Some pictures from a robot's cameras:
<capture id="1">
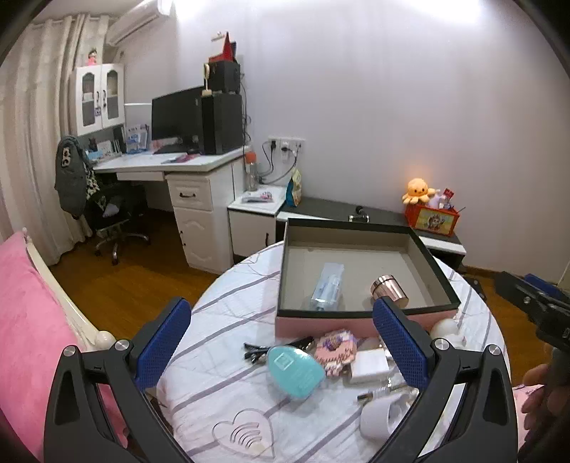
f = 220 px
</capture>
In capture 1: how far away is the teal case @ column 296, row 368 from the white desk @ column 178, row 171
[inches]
45.2in

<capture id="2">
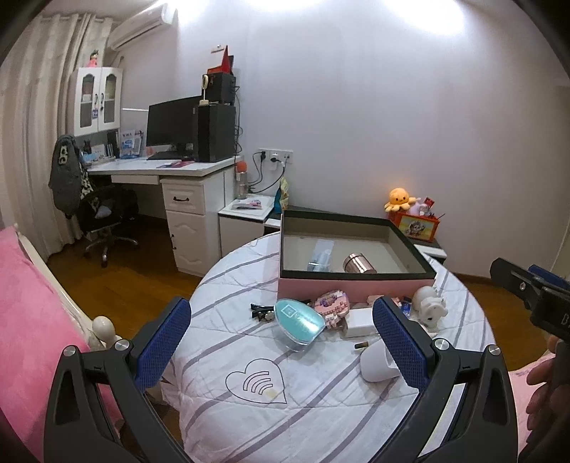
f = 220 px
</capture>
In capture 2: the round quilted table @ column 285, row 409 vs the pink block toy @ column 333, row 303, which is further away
the pink block toy

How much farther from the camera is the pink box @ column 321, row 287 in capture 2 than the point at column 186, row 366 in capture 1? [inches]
3.8in

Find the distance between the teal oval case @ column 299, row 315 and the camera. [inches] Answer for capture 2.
10.3in

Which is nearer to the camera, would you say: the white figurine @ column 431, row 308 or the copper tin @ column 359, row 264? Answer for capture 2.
the white figurine

